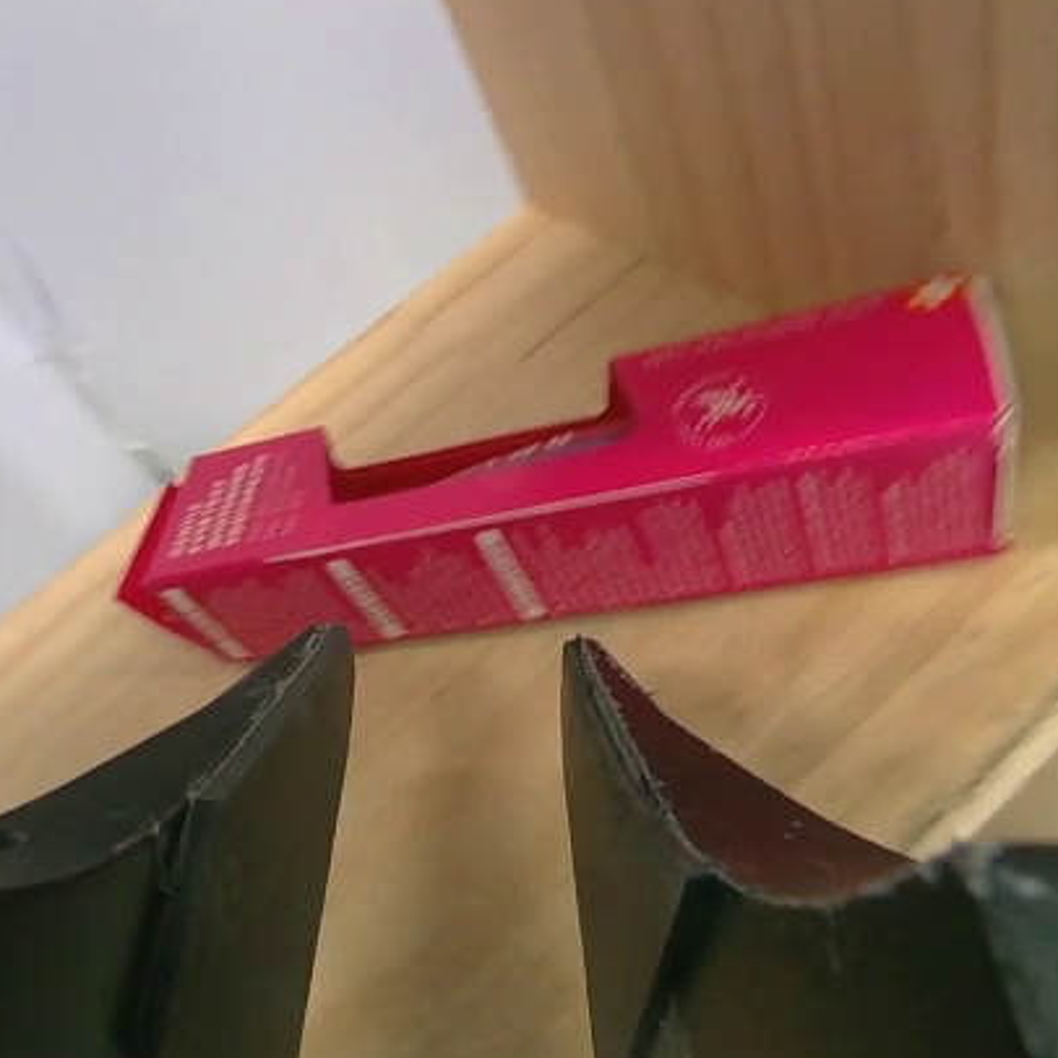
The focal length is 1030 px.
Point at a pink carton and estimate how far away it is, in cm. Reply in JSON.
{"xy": [814, 444], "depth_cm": 15.5}
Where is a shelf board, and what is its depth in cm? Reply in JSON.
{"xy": [900, 699], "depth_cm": 16.5}
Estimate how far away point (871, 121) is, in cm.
17.3
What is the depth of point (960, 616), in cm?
16.9
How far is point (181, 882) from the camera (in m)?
0.073
